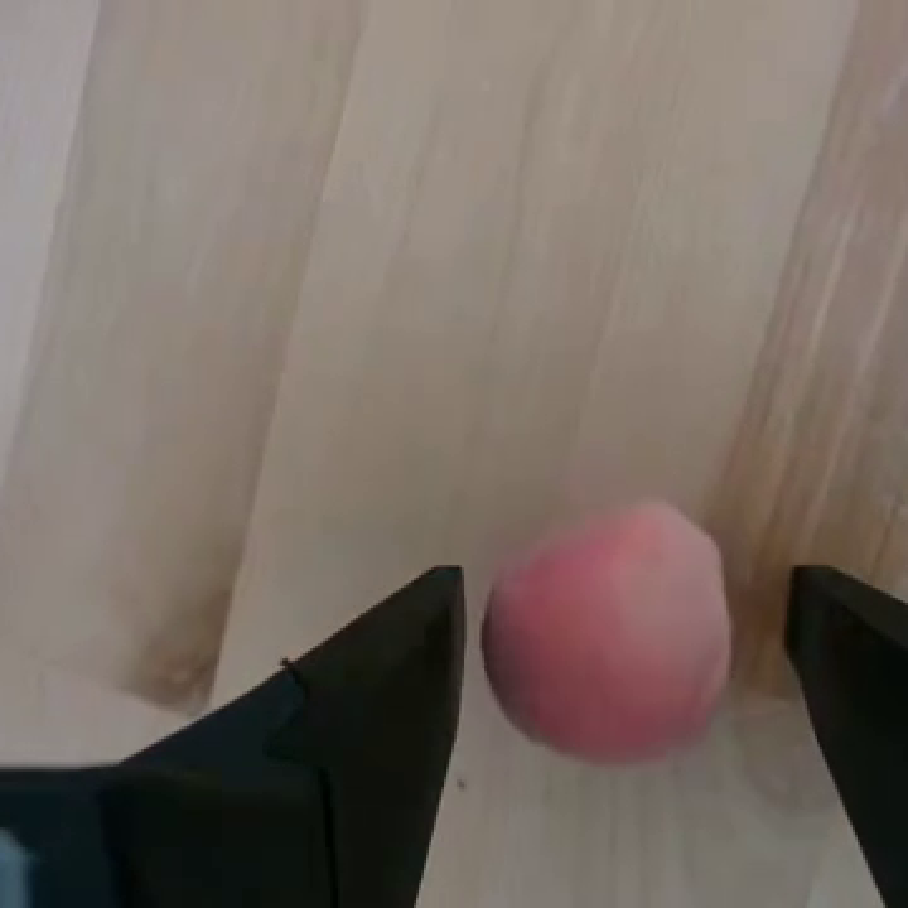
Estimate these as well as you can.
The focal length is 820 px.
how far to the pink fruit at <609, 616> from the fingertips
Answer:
8 millimetres
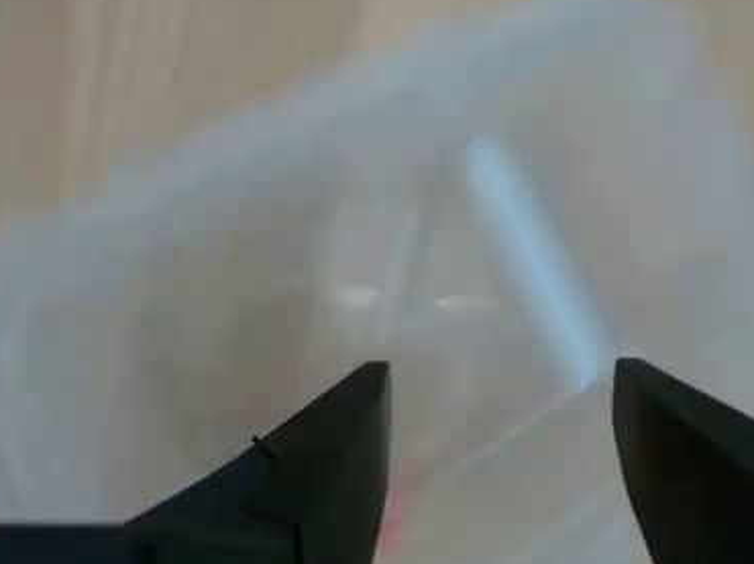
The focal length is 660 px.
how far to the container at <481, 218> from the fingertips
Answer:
107 millimetres
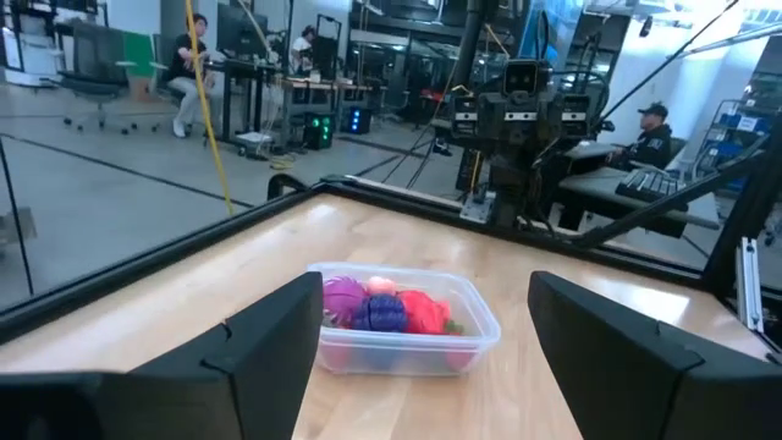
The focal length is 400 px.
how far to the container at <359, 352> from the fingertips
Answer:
236 millimetres
